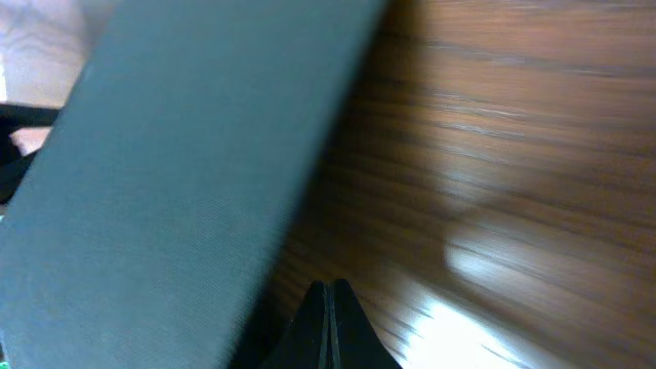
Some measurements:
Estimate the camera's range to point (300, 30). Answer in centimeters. Approximately 9.8 cm.
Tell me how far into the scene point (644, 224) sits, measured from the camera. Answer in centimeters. Roughly 6.4 cm.
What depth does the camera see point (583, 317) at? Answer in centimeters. Approximately 7.2 cm.
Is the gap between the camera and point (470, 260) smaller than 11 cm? Yes
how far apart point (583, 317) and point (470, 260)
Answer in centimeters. roughly 2.5 cm
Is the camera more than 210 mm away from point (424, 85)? No
